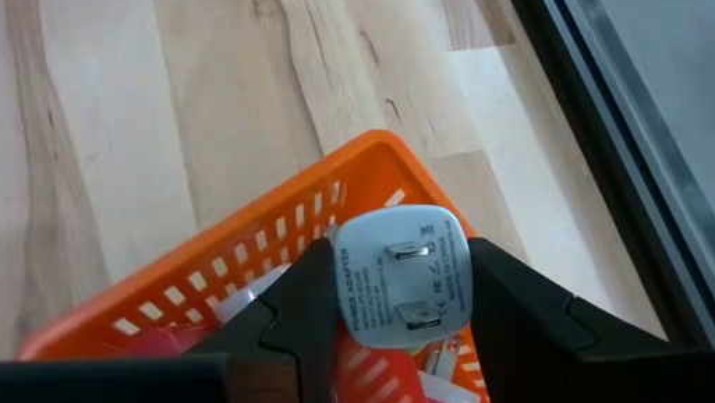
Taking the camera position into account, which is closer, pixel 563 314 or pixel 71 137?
pixel 563 314

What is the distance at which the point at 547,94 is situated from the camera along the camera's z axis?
235mm

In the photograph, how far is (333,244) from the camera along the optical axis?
99 millimetres

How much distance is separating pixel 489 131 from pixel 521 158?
0.020m

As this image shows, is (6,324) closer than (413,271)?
No

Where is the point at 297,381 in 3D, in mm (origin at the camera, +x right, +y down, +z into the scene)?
(-8, 24, 62)

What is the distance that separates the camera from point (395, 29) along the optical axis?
22.9 cm

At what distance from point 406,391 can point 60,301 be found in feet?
0.412

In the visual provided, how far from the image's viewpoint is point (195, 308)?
0.434 ft

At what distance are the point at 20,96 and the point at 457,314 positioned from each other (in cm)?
18.9

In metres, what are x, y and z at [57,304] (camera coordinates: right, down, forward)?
(-0.105, 0.036, 0.162)

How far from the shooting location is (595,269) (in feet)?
0.683

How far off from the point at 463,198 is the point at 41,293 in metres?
0.169

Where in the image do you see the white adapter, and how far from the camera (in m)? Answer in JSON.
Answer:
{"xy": [399, 279], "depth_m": 0.096}

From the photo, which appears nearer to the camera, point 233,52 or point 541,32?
point 233,52

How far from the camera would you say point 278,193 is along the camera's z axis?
0.129 m

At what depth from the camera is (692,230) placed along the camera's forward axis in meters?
0.206

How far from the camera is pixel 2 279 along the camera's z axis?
16.1cm
